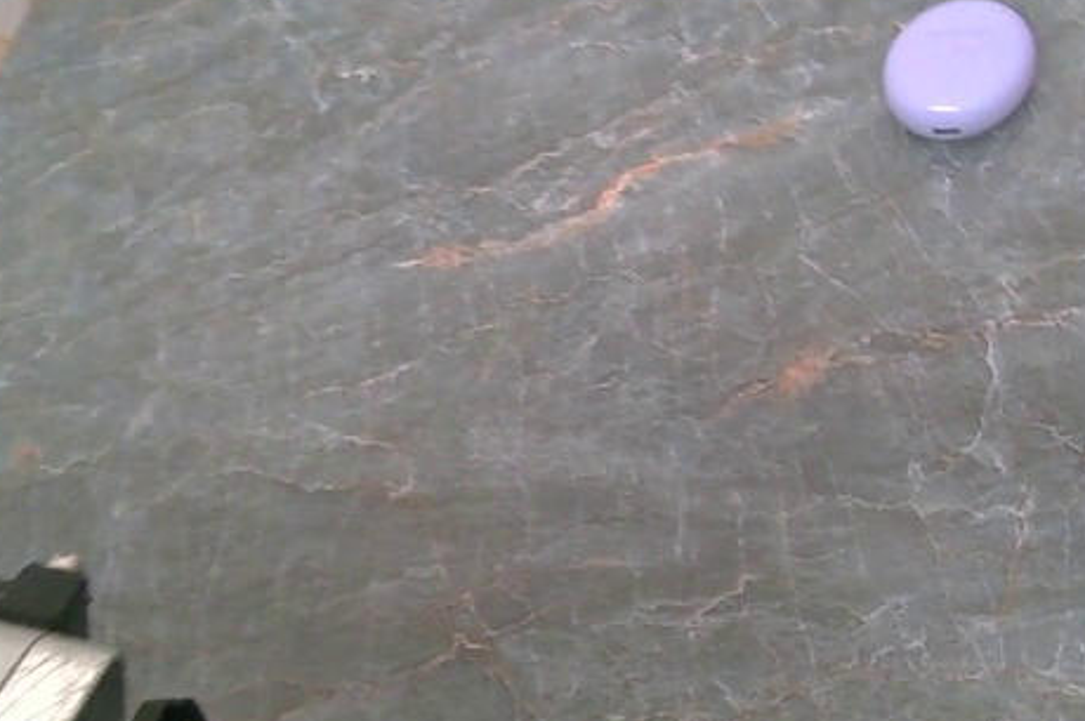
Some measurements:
required jaw opening for the pale lavender oval case at pixel 961,67 - 48mm
the pale lavender oval case at pixel 961,67 distance to camera - 303mm
